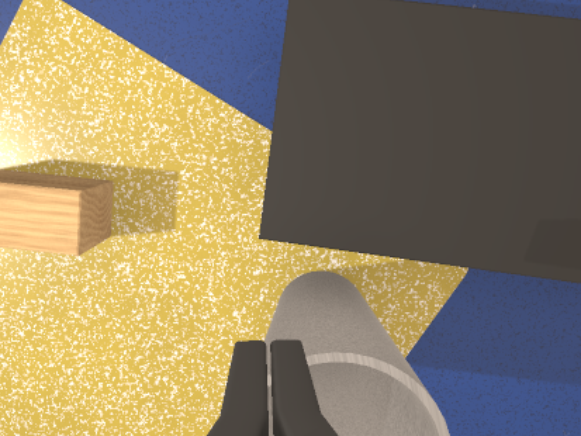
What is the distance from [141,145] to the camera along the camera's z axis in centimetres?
24.6

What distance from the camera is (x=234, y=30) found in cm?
23.4

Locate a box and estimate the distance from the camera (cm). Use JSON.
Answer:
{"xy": [491, 141], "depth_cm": 19.0}

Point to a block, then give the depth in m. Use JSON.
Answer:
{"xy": [28, 211], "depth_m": 0.213}

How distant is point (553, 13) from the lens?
23.1 centimetres

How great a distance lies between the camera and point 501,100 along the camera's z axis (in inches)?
7.38

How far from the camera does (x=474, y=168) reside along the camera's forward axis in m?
0.193

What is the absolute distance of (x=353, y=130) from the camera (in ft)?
0.624

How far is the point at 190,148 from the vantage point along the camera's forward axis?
0.806 feet

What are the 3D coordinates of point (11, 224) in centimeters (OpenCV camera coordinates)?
(-13.0, 0.3, 21.4)

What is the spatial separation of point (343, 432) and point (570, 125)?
15.2 cm

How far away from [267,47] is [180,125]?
61mm

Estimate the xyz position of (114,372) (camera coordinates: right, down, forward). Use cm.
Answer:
(-10.1, 8.7, 27.1)

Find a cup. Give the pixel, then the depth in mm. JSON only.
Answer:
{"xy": [360, 398], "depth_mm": 219}

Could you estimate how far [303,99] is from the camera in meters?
0.188
